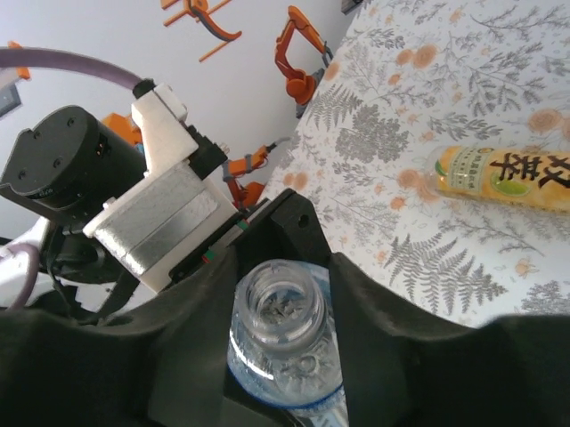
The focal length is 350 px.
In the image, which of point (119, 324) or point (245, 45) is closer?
point (119, 324)

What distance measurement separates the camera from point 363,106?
62.4 centimetres

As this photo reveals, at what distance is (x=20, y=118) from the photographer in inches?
22.94

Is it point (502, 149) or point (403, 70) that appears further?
point (403, 70)

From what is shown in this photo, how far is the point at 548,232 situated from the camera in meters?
0.36

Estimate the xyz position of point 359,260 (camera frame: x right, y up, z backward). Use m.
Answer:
(0.112, -0.074, -0.541)

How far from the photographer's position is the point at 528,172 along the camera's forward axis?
337 mm

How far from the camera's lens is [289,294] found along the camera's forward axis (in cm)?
14.7

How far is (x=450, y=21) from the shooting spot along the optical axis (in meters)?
0.53

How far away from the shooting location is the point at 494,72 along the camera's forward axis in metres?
0.46

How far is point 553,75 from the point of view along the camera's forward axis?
40.1cm

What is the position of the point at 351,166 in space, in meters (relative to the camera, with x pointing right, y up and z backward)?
(0.112, 0.079, -0.607)

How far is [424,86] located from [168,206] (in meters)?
0.52

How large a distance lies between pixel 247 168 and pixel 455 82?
0.48 metres

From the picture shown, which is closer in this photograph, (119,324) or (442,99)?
(119,324)

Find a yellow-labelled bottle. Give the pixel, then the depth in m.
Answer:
(512, 178), 0.348 m

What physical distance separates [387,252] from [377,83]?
30.5 centimetres

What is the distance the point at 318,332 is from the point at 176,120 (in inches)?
4.01
